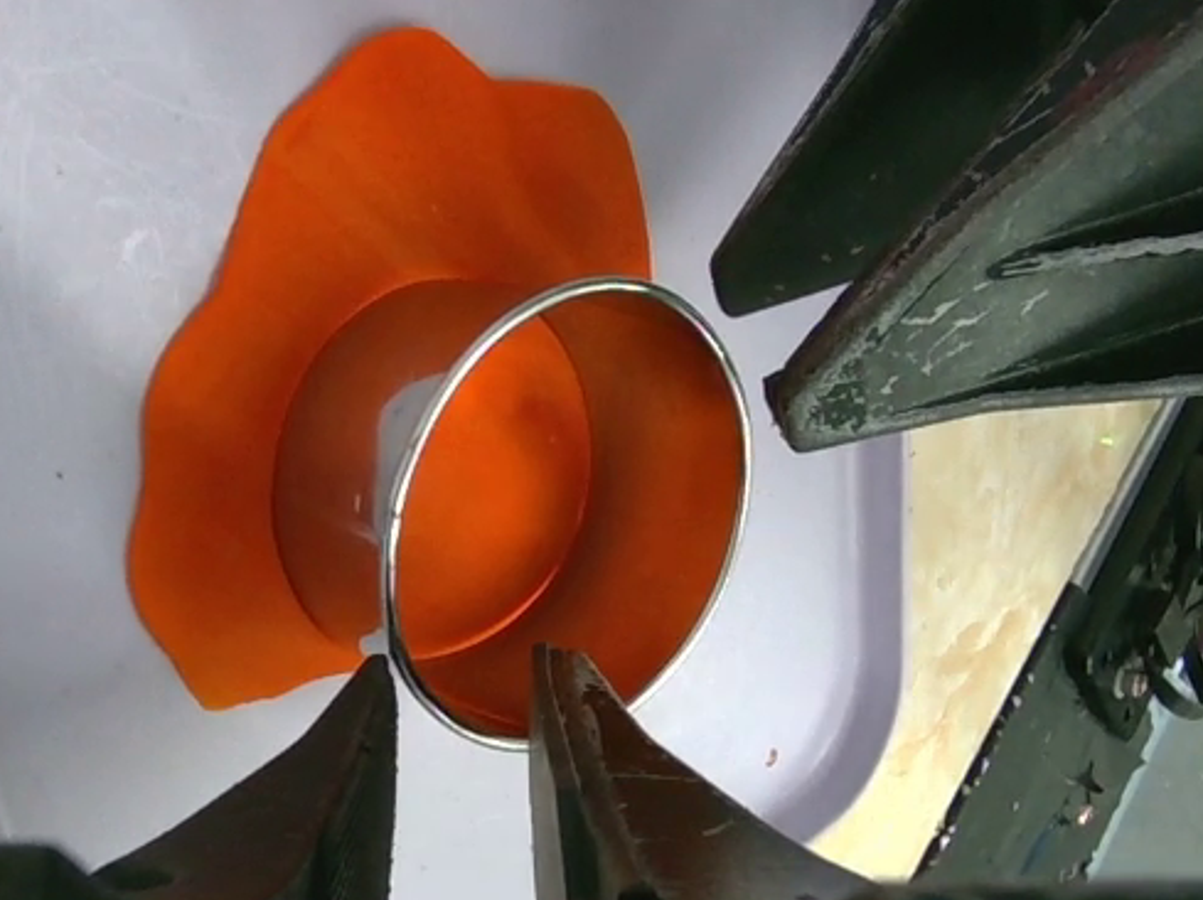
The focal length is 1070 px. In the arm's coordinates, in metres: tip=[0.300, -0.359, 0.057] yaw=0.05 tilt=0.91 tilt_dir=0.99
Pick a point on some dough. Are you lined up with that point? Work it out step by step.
Dough: pixel (217, 517)
Where the gripper would land if lowered straight down: (340, 620)
Offset right in the picture ~ -0.023 m
Offset up in the picture ~ 0.020 m
Picture right, in the arm's axes = (cos(yaw), sin(yaw)) = (cos(0.05), sin(0.05)) = (0.999, 0.050)
Picture up, in the arm's axes = (-sin(yaw), cos(yaw)) = (-0.050, 0.999)
Move = offset right * picture right + offset up * picture up = -0.023 * (0.999, 0.050) + 0.020 * (-0.050, 0.999) = (-0.024, 0.019) m
Target = tip + move = (0.300, -0.359) + (-0.024, 0.019) = (0.276, -0.340) m
Distance to move = sqrt((-0.024)**2 + 0.019**2) = 0.031 m
Lined up (within 0.02 m)? 0.031 >= 0.02, so no
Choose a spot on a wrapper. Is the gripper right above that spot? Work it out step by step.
Wrapper: pixel (500, 475)
Where the gripper would land if lowered straight down: (340, 620)
Offset right in the picture ~ 0.030 m
Offset up in the picture ~ 0.023 m
Picture right, in the arm's axes = (cos(yaw), sin(yaw)) = (cos(0.05), sin(0.05)) = (0.999, 0.050)
Picture up, in the arm's axes = (-sin(yaw), cos(yaw)) = (-0.050, 0.999)
Move = offset right * picture right + offset up * picture up = 0.030 * (0.999, 0.050) + 0.023 * (-0.050, 0.999) = (0.029, 0.024) m
Target = tip + move = (0.300, -0.359) + (0.029, 0.024) = (0.329, -0.335) m
Distance to move = sqrt(0.029**2 + 0.024**2) = 0.038 m
Lined up (within 0.02 m)? 0.038 >= 0.02, so no
